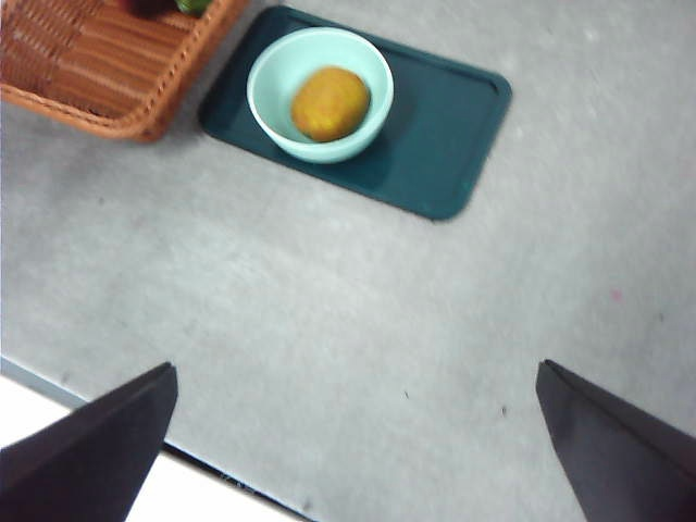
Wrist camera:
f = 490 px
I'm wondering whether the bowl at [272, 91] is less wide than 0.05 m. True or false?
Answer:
False.
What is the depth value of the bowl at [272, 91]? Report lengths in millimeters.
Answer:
429 mm.
